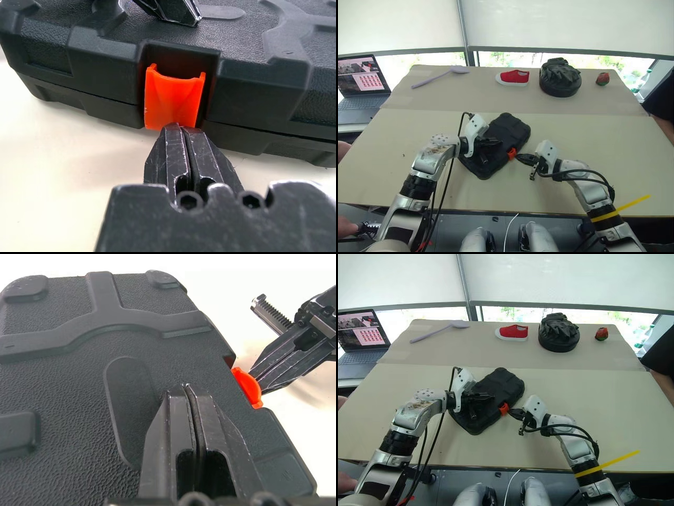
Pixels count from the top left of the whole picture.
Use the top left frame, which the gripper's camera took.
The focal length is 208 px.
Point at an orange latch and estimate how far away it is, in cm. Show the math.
Position in the image: (174, 95)
Endpoints: (144, 95), (199, 104)
Span in pixels = √((199 − 144)² + (104 − 95)²) = 56 px
Actual span ≈ 2.7 cm
Distance from the camera = focal length × actual span / span in pixels = 208 × 2.7 / 56 = 10.0 cm
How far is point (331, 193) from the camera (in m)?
0.12
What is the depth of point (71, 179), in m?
0.12
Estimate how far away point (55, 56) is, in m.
0.11
